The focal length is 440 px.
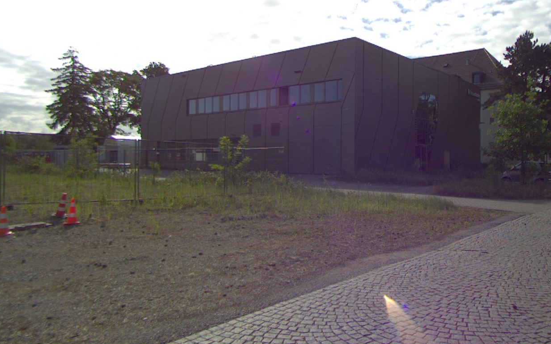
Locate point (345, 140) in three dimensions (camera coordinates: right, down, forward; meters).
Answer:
(5.28, -2.31, 32.56)

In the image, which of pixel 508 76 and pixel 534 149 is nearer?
pixel 534 149

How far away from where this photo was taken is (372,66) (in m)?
33.9

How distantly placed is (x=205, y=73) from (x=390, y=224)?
37.3m

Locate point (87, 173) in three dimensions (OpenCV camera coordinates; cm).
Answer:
(-1195, 3, 2971)

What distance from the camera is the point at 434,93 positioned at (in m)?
42.5

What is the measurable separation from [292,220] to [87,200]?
645 centimetres

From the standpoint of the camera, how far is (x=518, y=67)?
175 ft

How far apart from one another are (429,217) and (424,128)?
105ft

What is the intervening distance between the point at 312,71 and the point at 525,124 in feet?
57.9

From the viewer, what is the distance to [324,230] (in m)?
8.93

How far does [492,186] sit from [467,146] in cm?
3391

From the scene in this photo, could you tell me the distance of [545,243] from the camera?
7.23 m

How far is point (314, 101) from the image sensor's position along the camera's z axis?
34643 mm

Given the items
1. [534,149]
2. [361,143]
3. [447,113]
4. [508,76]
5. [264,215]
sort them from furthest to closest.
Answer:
[508,76], [447,113], [361,143], [534,149], [264,215]

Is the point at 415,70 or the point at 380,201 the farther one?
the point at 415,70

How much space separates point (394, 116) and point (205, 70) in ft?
63.2

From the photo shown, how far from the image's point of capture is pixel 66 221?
30.6 ft

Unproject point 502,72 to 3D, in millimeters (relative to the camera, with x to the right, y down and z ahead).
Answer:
(29882, -12610, 54871)

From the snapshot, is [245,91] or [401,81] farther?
[245,91]

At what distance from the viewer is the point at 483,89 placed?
62237mm

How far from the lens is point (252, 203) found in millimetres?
11865

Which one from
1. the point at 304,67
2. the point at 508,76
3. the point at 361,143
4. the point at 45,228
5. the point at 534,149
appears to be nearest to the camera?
the point at 45,228
